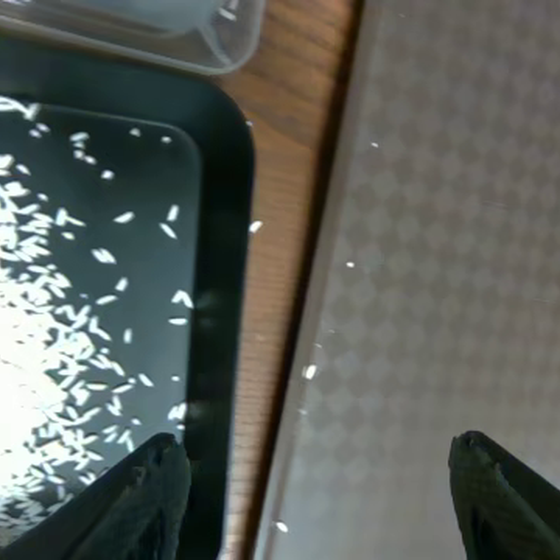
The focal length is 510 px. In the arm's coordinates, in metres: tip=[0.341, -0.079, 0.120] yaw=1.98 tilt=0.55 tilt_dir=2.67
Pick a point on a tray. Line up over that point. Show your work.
Tray: at (549, 119)
Where the gripper would land: (181, 329)
Error right in the picture ≈ 0.200 m
Error up in the picture ≈ 0.102 m
Picture right, in the arm's axes = (cos(yaw), sin(yaw)) = (cos(1.98), sin(1.98)) = (-0.398, 0.917)
Picture up, in the arm's axes = (-sin(yaw), cos(yaw)) = (-0.917, -0.398)
Move = error right × picture right + error up × picture up = 0.200 × (-0.398, 0.917) + 0.102 × (-0.917, -0.398) = (-0.173, 0.143) m
Target = tip + move = (0.341, -0.079) + (-0.173, 0.143) = (0.168, 0.064) m
Length of the move = √((-0.173)² + 0.143²) = 0.224 m
Lined up before the move (within 0.02 m)? 0.224 ≥ 0.02, so no
